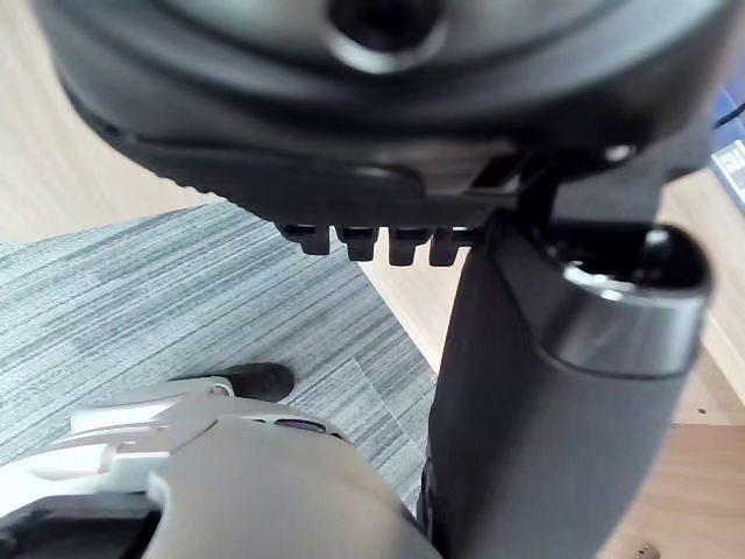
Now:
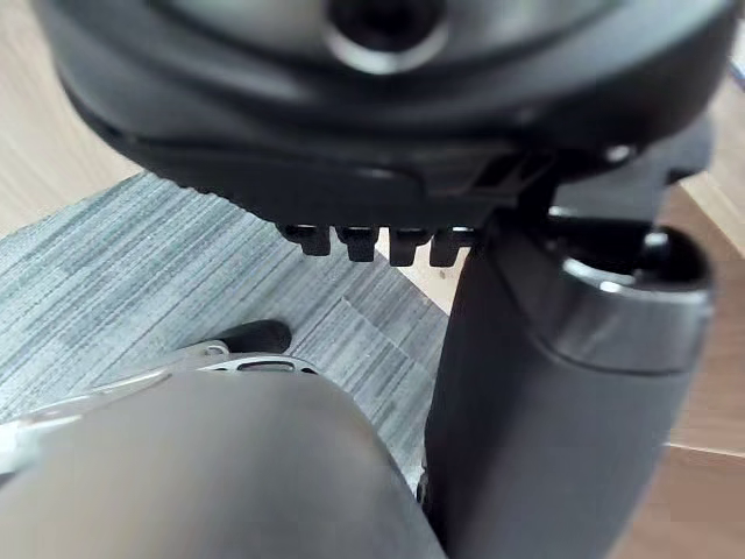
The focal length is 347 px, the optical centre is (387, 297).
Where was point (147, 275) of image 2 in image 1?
[174, 298]
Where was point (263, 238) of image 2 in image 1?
[292, 285]
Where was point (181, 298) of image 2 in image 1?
[199, 327]
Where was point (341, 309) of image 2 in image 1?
[349, 368]
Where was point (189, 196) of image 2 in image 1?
[234, 233]
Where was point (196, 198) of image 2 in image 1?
[240, 236]
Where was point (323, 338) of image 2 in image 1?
[324, 394]
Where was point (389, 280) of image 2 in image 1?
[401, 349]
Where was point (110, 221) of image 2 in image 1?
[154, 241]
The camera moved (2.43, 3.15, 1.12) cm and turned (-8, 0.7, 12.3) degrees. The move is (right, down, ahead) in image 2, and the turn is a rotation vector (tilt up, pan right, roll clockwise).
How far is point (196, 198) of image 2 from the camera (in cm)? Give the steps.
Same point in image 1: (240, 236)
Lens distortion: small
Without the rotation = (240, 236) rotated by (8, -0.7, -12.3) degrees = (215, 219)
Shift in y = 219 - 198 = 21 px
Pixels from centre = 219 - 297 = -78 px
Depth = (focal length * move down - pixels from centre * move ahead) / shift = (347 * 3.15 - (-78) * 1.12) / 21 = (1093.05 - (-87.36)) / 21 = 1180.41 / 21 = 56.2 cm
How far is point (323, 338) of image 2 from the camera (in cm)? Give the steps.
Same point in image 1: (324, 394)
Lens distortion: small
Without the rotation = (324, 394) rotated by (8, -0.7, -12.3) degrees = (338, 355)
Shift in y = 355 - 338 = 17 px
Pixels from centre = 355 - 297 = 58 px
Depth = (focal length * move down - pixels from centre * move ahead) / shift = (347 * 3.15 - 58 * 1.12) / 17 = (1093.05 - 64.96) / 17 = 1028.09 / 17 = 60.5 cm
